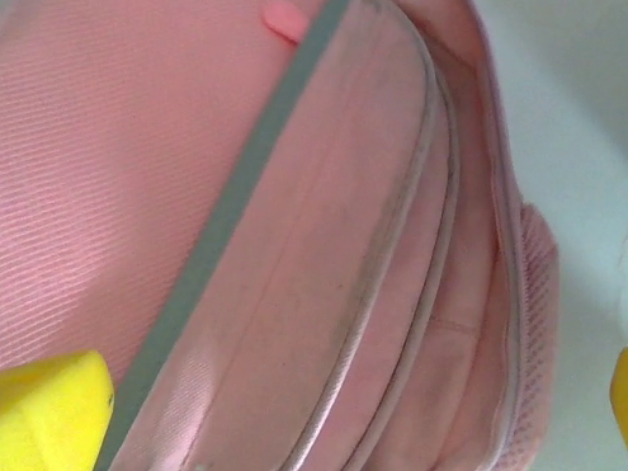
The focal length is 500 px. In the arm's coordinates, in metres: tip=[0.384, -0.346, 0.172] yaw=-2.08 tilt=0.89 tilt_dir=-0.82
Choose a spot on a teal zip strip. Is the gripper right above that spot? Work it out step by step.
Teal zip strip: at (228, 210)
Going straight down, the gripper lands at: (283, 383)
Offset right in the picture: about -0.021 m
Offset up in the picture: about 0.054 m
Picture right, in the arm's axes = (cos(yaw), sin(yaw)) = (cos(-2.08), sin(-2.08)) = (-0.487, -0.873)
Picture up, in the arm's axes = (-sin(yaw), cos(yaw)) = (0.873, -0.487)
Move = offset right * picture right + offset up * picture up = -0.021 * (-0.487, -0.873) + 0.054 * (0.873, -0.487) = (0.057, -0.008) m
New position = tip + move = (0.384, -0.346) + (0.057, -0.008) = (0.441, -0.354) m
Distance to move = sqrt(0.057^2 + (-0.008)^2) = 0.058 m
Lined up (within 0.02 m)? 0.058 >= 0.02, so no
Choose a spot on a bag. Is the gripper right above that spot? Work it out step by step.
Bag: at (228, 168)
Going straight down, the gripper lands at: (283, 383)
Offset right in the picture: about -0.022 m
Offset up in the picture: about 0.069 m
Picture right, in the arm's axes = (cos(yaw), sin(yaw)) = (cos(-2.08), sin(-2.08)) = (-0.487, -0.873)
Picture up, in the arm's axes = (-sin(yaw), cos(yaw)) = (0.873, -0.487)
Move = offset right * picture right + offset up * picture up = -0.022 * (-0.487, -0.873) + 0.069 * (0.873, -0.487) = (0.071, -0.014) m
New position = tip + move = (0.384, -0.346) + (0.071, -0.014) = (0.455, -0.360) m
Distance to move = sqrt(0.071^2 + (-0.014)^2) = 0.072 m
Lined up (within 0.02 m)? 0.072 >= 0.02, so no
